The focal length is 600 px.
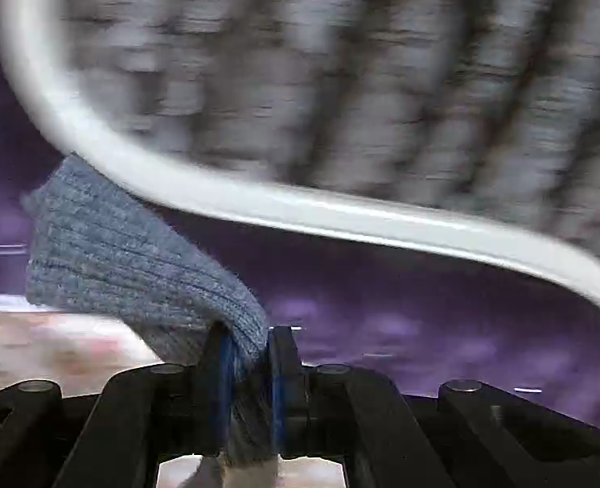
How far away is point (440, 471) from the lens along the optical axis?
2.88 inches

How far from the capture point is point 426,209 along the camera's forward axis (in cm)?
59.9

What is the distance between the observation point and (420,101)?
571 mm

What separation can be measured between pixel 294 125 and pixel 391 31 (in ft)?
0.432

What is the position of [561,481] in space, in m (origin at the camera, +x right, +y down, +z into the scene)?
(0.034, 0.030, 0.067)

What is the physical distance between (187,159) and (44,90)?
158 mm

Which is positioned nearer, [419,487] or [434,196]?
[419,487]

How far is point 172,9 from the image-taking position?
535 mm

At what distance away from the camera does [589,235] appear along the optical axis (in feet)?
2.102

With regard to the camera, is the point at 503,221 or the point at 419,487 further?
the point at 503,221

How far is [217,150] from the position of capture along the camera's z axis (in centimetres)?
58.6

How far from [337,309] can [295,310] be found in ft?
0.133

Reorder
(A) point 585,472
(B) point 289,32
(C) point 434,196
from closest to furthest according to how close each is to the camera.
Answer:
(A) point 585,472 → (B) point 289,32 → (C) point 434,196

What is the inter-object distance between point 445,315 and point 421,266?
56 millimetres

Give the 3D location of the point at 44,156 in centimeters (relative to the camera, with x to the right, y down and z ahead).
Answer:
(-24.3, -8.2, 53.0)

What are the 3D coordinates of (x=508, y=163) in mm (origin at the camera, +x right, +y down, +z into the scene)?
(214, -79, 583)

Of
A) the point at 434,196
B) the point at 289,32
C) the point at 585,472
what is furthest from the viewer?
the point at 434,196

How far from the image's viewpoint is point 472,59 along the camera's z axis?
543mm

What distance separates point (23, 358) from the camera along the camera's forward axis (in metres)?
0.439

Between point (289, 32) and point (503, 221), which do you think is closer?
point (289, 32)

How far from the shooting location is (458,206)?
0.614 m

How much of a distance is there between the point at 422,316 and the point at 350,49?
0.269 metres

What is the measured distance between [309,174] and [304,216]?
0.157 feet
